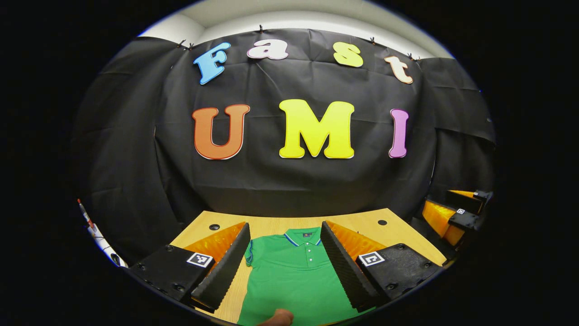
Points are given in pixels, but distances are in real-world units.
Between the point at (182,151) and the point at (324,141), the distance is 70.8 cm.
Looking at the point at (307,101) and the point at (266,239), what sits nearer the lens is the point at (266,239).
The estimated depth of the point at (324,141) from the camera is 61.8 cm.
